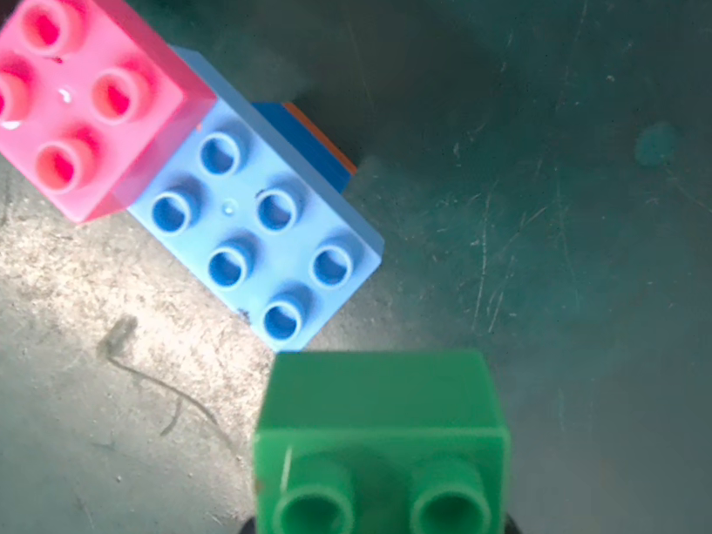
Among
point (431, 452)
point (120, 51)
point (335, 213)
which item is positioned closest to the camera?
point (431, 452)

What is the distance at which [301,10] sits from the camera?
19.6 cm

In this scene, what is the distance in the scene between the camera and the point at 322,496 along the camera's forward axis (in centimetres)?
7.2

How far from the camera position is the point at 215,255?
0.13 metres

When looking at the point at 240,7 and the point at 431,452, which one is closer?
the point at 431,452

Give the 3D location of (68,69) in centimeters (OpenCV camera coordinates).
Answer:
(-5.3, -3.4, 10.6)

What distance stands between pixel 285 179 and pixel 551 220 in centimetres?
11.6

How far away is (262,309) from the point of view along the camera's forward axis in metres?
0.13

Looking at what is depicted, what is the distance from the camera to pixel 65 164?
0.363ft

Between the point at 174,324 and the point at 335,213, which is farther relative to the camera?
the point at 174,324

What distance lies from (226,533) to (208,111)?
17.6cm

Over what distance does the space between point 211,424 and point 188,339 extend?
33mm

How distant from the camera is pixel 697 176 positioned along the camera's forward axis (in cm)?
20.1

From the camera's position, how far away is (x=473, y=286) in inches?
8.39

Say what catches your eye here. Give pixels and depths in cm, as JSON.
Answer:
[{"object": "green brick", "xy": [376, 423], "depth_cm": 7.1}]

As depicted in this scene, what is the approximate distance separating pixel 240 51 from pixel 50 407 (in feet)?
0.48

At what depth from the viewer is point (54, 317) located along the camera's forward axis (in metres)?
0.22

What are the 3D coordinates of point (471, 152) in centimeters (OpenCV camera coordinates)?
(4.1, -3.8, 20.3)
